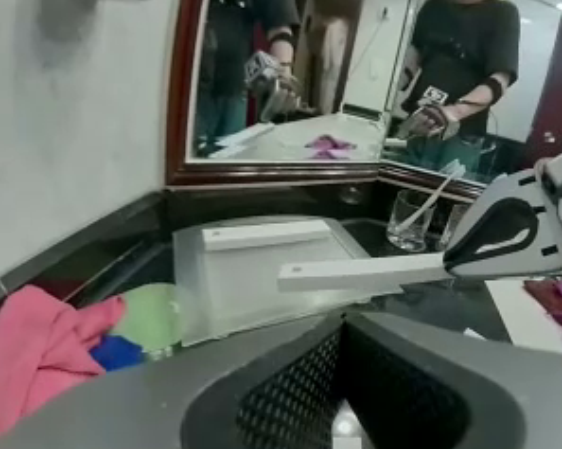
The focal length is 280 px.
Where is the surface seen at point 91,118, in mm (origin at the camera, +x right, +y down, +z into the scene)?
(-188, -94, 250)

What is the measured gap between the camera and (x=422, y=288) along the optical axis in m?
0.416

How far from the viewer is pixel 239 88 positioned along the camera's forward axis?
0.370 metres

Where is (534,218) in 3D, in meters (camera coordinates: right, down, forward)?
(0.202, 0.004, 0.177)

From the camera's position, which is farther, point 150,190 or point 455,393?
point 150,190

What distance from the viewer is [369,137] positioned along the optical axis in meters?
0.499

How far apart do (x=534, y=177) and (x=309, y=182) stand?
34.6cm

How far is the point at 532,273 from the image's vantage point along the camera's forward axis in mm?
171

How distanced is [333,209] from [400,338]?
0.473m

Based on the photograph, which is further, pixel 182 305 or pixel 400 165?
pixel 400 165

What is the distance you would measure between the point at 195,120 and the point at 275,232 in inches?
7.44

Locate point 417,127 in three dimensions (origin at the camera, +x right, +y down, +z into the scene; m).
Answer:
(0.256, -0.180, 0.477)

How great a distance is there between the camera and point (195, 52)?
0.315 m

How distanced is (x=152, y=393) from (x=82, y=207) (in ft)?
0.928

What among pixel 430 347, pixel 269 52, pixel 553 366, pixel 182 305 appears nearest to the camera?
pixel 553 366

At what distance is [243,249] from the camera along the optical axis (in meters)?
0.398

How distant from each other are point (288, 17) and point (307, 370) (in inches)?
16.31

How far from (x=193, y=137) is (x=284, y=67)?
0.163m

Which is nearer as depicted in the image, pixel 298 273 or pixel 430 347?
pixel 430 347

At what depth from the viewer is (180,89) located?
1.086 ft

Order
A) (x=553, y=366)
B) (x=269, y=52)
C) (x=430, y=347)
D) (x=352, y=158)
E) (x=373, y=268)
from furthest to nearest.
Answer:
(x=352, y=158), (x=269, y=52), (x=373, y=268), (x=430, y=347), (x=553, y=366)

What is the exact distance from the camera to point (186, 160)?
0.388 meters

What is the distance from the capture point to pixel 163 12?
0.263 metres
